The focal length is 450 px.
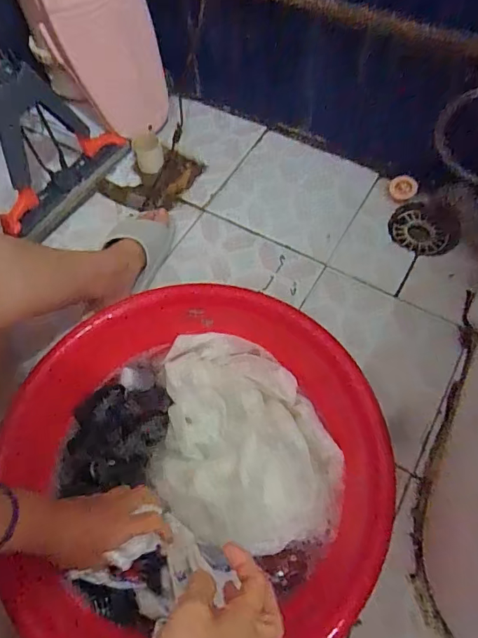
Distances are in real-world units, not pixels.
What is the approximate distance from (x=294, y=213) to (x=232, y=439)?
442 mm

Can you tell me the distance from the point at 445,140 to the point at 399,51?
0.514 ft

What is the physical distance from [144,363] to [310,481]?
10.26 inches

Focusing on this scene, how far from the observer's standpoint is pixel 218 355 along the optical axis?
1.968ft

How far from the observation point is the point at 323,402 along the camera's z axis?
54.4 centimetres

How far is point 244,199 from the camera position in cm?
82.3

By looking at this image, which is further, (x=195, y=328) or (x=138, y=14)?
(x=138, y=14)

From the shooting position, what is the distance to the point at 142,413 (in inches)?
22.58

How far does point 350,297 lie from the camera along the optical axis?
720mm

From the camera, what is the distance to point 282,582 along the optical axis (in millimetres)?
478

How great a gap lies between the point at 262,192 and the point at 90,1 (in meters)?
0.41

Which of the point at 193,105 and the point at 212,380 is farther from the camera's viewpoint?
the point at 193,105

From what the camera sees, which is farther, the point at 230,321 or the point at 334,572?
the point at 230,321

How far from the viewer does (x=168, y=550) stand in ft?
1.64

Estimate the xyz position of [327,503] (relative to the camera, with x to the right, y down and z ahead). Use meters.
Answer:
(0.102, 0.213, 0.516)

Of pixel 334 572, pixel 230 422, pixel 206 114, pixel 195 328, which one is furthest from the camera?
pixel 206 114

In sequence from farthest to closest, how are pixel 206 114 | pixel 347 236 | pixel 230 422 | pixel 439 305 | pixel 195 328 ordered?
pixel 206 114 → pixel 347 236 → pixel 439 305 → pixel 195 328 → pixel 230 422

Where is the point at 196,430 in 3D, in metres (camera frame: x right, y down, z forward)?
(-0.052, 0.137, 0.551)

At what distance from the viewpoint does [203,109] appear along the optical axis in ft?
3.11

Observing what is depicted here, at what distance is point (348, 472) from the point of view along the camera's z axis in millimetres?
502

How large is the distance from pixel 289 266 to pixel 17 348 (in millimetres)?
442

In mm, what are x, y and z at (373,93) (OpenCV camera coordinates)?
(228, -381, 755)

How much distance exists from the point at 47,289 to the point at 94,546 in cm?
29.8
